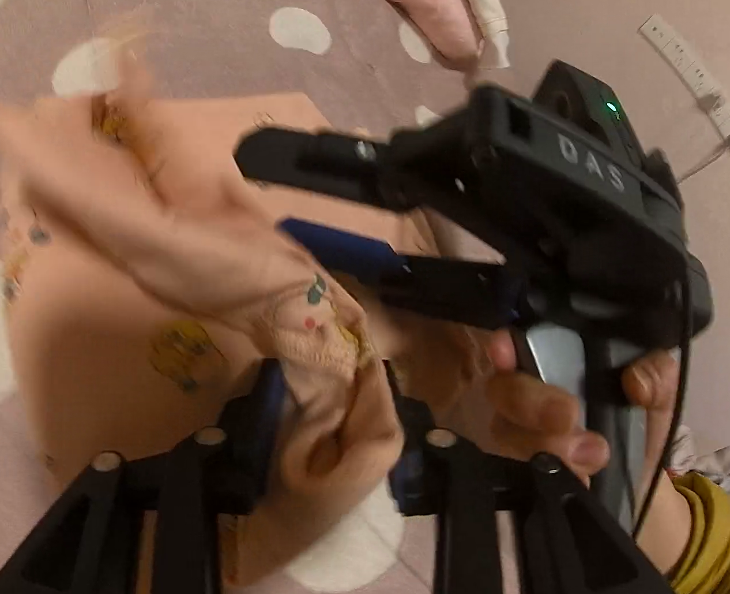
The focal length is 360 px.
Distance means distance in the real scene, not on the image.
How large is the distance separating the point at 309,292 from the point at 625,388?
0.119 metres

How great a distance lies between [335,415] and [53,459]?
100 mm

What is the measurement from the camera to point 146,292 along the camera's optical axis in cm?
10.5

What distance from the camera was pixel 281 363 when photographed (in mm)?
106

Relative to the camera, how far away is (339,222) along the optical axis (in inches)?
7.81

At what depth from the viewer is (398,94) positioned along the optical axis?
12.63 inches

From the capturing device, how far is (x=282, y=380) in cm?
10.4

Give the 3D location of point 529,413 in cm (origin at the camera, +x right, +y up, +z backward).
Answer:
(6.5, -4.5, -12.3)

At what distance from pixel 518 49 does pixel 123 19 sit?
3.402ft

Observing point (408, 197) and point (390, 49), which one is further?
point (390, 49)

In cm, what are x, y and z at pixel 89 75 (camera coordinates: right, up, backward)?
(-18.4, 15.1, -15.0)

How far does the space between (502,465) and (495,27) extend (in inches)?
20.17

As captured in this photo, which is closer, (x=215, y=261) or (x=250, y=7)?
(x=215, y=261)

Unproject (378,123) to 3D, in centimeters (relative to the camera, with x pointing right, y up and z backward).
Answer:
(1.4, 14.7, -27.7)

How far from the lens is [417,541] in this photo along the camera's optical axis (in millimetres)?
143

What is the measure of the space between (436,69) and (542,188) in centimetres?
45.2

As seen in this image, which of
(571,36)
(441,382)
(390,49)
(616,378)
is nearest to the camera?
(616,378)

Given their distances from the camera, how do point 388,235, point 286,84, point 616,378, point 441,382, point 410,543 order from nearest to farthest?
point 616,378
point 410,543
point 441,382
point 388,235
point 286,84

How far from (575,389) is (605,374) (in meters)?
0.014

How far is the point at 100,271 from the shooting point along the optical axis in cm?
9.8

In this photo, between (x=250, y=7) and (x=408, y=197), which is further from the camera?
(x=250, y=7)

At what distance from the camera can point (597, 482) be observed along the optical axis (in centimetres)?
9.3

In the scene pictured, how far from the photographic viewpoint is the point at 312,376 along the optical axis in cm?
10.3
